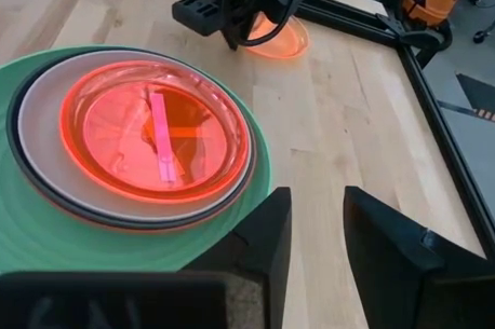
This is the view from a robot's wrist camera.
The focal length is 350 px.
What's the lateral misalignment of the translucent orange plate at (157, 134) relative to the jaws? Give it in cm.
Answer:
left 12.0 cm
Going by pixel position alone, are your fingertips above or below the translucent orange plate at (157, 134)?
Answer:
below
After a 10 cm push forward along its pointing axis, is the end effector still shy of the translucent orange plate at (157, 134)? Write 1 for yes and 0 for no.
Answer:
1
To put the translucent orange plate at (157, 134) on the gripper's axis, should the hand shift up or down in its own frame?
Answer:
down
